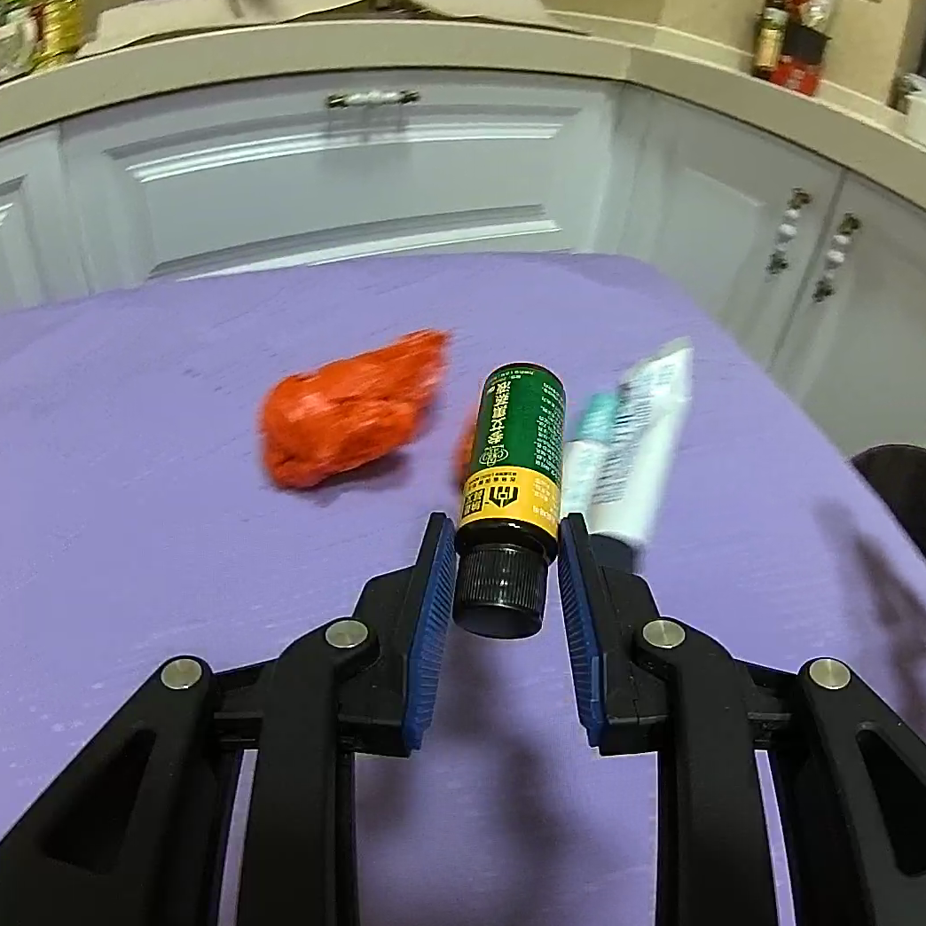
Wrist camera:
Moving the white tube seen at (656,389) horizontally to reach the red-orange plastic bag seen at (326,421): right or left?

Left.

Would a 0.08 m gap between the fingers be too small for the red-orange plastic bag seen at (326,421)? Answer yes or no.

No.

